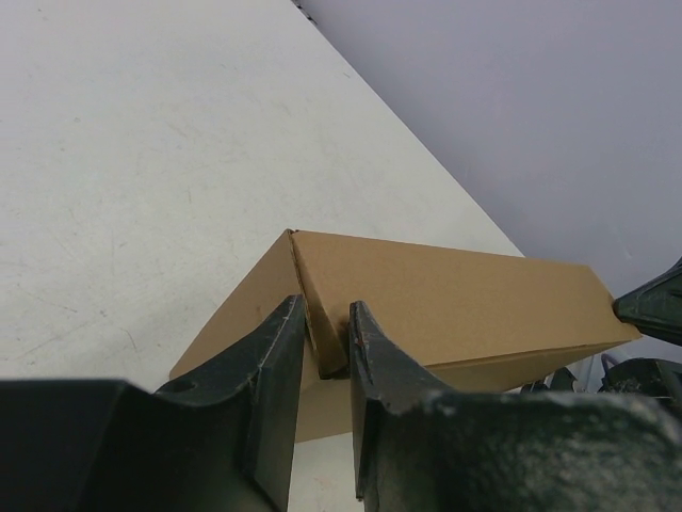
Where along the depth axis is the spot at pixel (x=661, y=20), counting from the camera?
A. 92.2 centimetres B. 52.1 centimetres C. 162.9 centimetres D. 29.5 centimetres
B. 52.1 centimetres
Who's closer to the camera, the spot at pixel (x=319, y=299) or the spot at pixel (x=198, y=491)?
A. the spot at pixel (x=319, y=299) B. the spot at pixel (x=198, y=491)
B. the spot at pixel (x=198, y=491)
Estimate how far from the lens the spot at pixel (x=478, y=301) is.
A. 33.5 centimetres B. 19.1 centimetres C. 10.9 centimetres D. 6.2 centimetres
B. 19.1 centimetres
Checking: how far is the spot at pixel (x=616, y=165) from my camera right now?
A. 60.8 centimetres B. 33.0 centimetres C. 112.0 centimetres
A. 60.8 centimetres
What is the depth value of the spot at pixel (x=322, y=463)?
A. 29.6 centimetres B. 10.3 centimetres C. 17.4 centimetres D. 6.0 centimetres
A. 29.6 centimetres
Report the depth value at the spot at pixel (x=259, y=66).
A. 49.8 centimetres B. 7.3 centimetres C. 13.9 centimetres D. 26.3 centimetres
A. 49.8 centimetres
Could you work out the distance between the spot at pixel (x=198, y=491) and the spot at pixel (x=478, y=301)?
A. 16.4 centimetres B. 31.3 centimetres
A. 16.4 centimetres
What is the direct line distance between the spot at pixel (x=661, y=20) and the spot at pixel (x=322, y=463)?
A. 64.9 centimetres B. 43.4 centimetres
A. 64.9 centimetres
